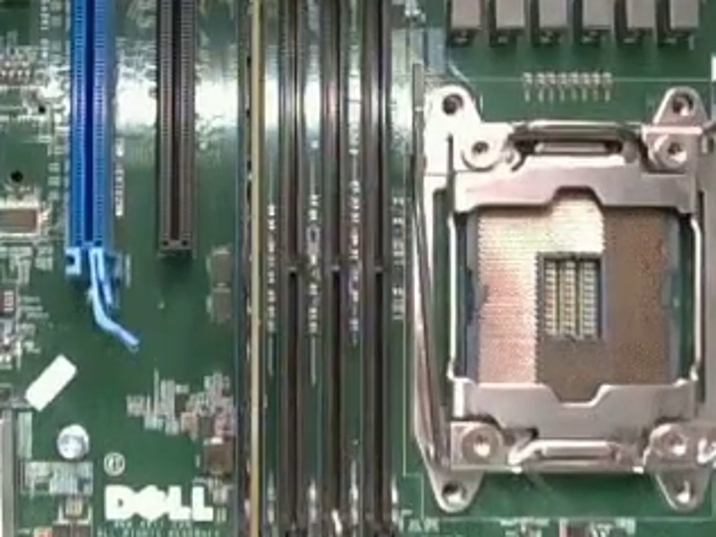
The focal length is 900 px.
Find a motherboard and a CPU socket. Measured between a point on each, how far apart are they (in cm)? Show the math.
Motherboard: at (288, 236), depth: about 21.6 cm
CPU socket: at (572, 282), depth: about 21.5 cm
Gap across the image: about 6.9 cm
Depth gap = 21.6 - 21.5 = 0.1 cm
Distance = sqrt(gap across the image^2 + depth gap^2) = sqrt(6.9^2 + 0.1^2) = 6.9 cm
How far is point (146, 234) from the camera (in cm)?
21.9
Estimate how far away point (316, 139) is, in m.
0.22
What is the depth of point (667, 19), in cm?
21.4
